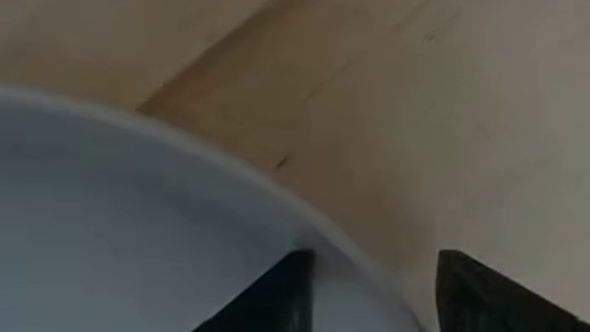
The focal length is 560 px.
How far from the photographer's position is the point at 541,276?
11.7 cm

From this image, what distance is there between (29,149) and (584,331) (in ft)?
0.288

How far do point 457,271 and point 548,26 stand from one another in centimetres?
4.8

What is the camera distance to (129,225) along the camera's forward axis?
0.325 ft

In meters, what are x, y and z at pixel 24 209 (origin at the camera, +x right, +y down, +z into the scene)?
(-0.046, 0.007, 0.096)

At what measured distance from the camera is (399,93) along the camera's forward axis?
0.326 feet

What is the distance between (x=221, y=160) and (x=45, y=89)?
30 mm

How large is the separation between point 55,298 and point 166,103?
0.041 m

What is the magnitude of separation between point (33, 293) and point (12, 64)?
4.1cm

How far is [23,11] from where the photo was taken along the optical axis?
0.087 m

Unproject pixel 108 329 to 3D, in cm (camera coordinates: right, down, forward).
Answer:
(-3.5, 3.1, 10.5)

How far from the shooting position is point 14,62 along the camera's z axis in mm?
89

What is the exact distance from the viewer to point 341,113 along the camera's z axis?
0.325 feet

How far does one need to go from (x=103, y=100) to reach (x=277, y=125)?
0.029 metres

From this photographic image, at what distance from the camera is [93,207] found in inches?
3.84

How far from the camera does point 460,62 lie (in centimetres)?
9.9

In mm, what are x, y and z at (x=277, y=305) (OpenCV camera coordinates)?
(-2, 20, 79)

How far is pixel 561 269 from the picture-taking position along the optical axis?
117mm
